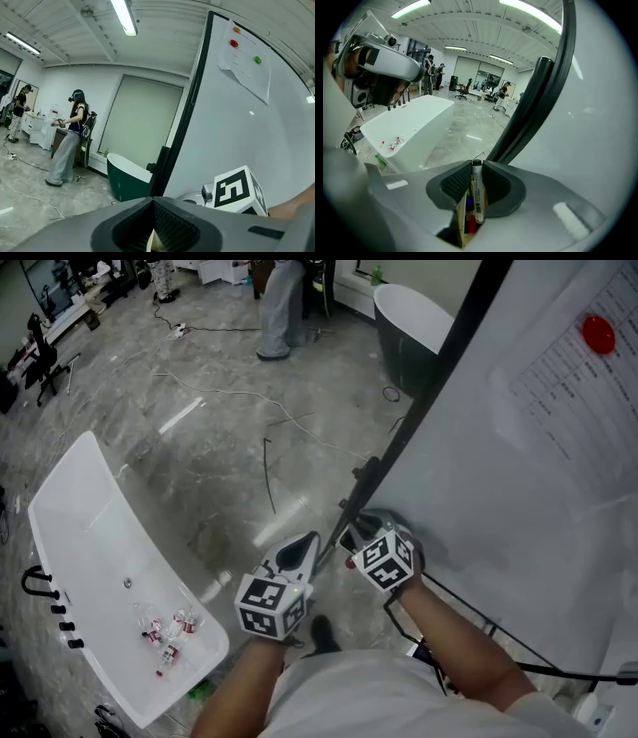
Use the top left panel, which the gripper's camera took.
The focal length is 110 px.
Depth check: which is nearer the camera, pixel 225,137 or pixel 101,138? pixel 225,137
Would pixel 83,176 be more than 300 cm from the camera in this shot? no
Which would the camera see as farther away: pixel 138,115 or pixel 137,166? pixel 138,115
